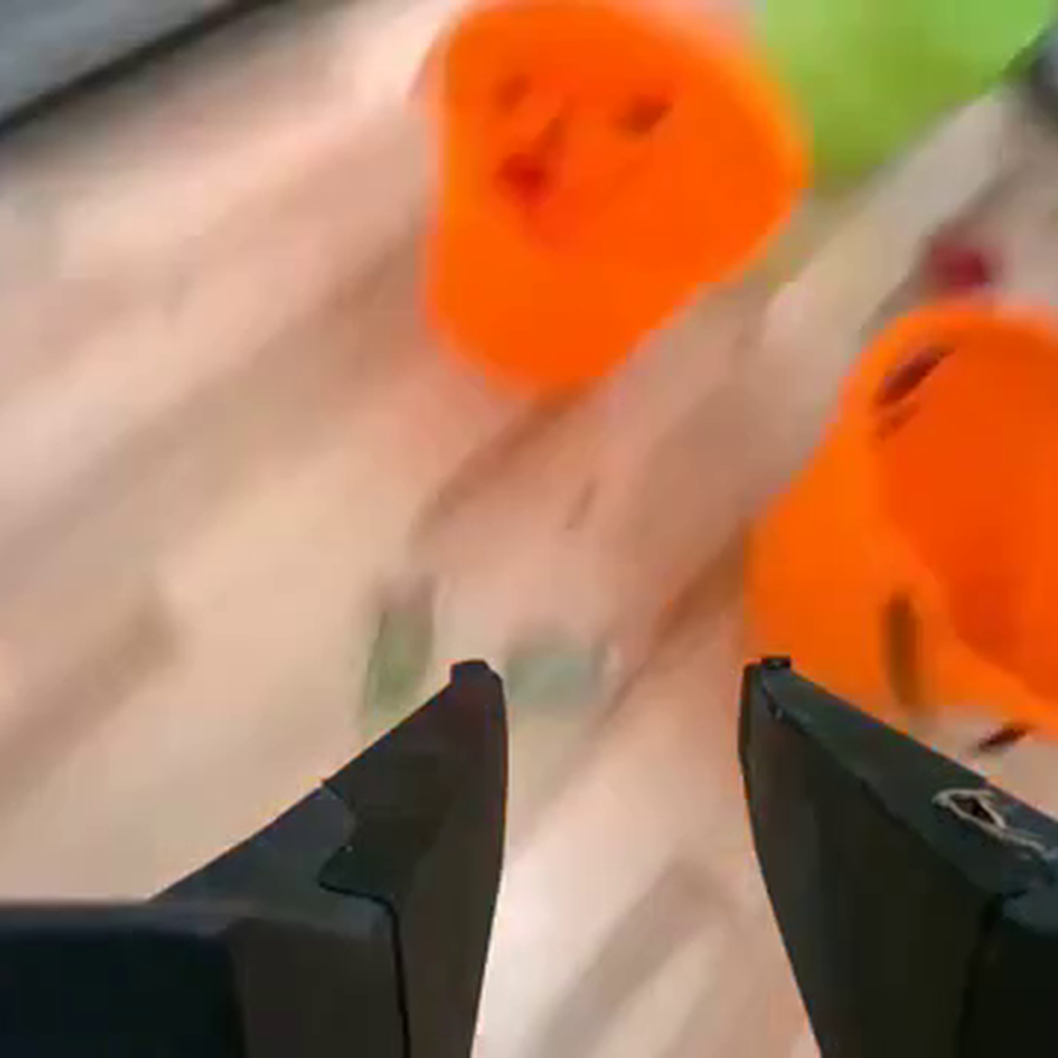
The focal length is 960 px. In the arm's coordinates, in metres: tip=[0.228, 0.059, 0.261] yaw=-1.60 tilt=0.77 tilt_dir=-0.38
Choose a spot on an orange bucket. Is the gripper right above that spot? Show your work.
Orange bucket: at (985, 548)
Where the gripper would land: (336, 835)
Gap right in the picture ≈ 0.274 m
Gap up in the picture ≈ 0.126 m
Picture right, in the arm's axes = (cos(yaw), sin(yaw)) = (cos(-1.60), sin(-1.60)) = (-0.029, -1.000)
Picture up, in the arm's axes = (-sin(yaw), cos(yaw)) = (1.000, -0.029)
Move = gap right × picture right + gap up × picture up = 0.274 × (-0.029, -1.000) + 0.126 × (1.000, -0.029) = (0.118, -0.278) m
Goal = tip + move = (0.228, 0.059) + (0.118, -0.278) = (0.346, -0.219) m
Length of the move = √(0.118² + (-0.278)²) = 0.302 m
Lined up (within 0.02 m)? 0.302 ≥ 0.02, so no
